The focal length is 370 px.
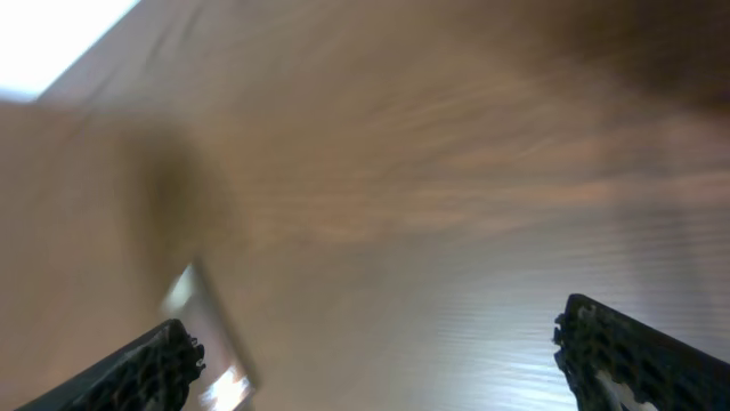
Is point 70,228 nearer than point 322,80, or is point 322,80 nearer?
point 322,80

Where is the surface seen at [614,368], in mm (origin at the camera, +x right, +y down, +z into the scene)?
(51, 33, 74)

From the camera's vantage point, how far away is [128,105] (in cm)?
52.7

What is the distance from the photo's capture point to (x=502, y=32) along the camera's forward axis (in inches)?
9.01

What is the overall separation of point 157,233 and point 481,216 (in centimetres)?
42.3

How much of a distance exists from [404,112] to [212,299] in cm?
29.8

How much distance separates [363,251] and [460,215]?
0.277ft

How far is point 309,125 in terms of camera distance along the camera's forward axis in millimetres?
323

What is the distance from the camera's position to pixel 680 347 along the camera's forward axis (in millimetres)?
64

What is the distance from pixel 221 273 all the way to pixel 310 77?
0.229 meters

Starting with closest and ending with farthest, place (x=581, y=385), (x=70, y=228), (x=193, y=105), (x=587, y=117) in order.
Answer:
(x=581, y=385) → (x=587, y=117) → (x=193, y=105) → (x=70, y=228)

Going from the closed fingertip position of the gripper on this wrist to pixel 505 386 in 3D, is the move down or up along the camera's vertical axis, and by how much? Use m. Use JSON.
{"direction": "down", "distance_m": 0.080}

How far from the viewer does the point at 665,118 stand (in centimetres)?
18.4

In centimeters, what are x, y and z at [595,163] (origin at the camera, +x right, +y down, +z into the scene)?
(12.9, -2.2, 20.1)

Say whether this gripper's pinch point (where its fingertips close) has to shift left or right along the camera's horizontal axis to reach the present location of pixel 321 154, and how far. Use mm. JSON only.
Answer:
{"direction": "left", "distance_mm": 34}

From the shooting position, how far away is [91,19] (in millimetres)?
536

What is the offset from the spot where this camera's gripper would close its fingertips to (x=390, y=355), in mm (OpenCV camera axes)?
(22, 80, 184)

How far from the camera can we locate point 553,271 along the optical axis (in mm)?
213

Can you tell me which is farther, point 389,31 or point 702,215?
point 389,31

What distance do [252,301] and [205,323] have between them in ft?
0.262

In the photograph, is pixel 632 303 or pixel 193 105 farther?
pixel 193 105

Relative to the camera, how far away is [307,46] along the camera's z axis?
324 mm

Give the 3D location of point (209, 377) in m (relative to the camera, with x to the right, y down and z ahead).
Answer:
(-0.171, 0.196, 0.414)

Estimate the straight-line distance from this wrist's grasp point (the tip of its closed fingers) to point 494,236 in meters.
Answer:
0.163

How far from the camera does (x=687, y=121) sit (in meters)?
0.179

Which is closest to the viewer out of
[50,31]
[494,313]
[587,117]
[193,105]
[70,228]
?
[587,117]

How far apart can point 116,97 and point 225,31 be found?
27.0 cm
